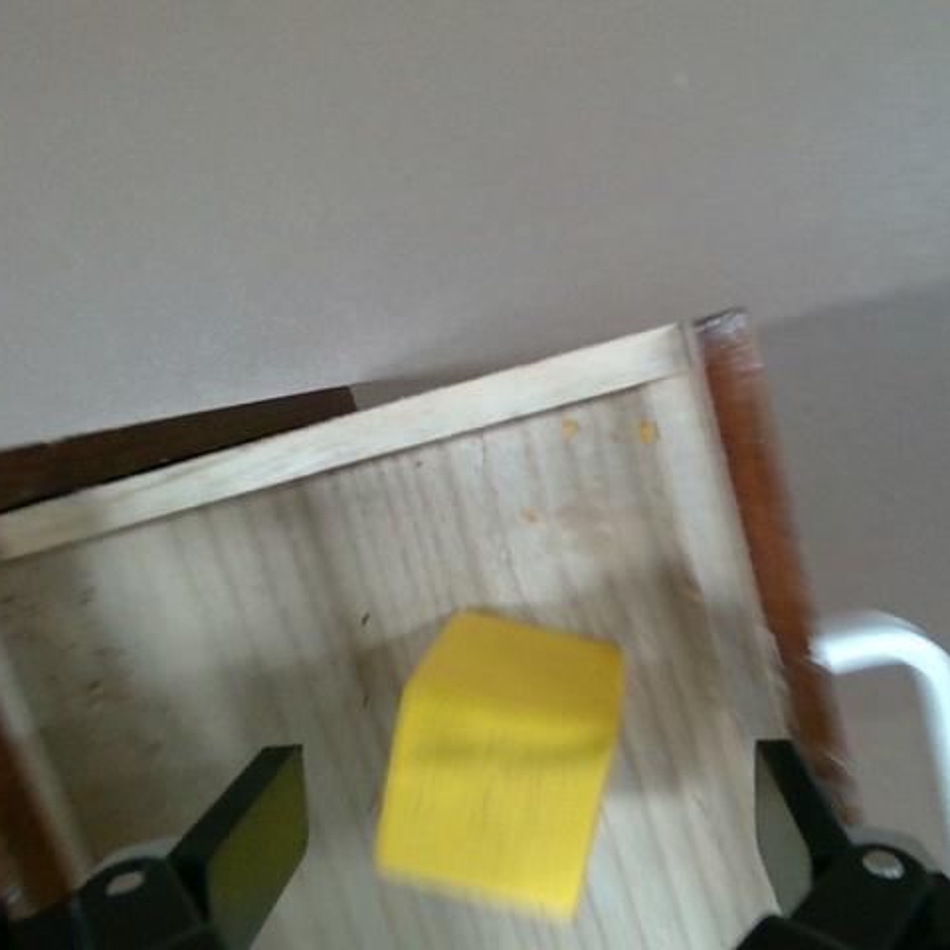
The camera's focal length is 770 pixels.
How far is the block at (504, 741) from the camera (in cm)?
15.5
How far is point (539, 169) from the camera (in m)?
0.308
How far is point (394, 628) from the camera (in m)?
0.176
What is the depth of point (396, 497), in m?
0.171
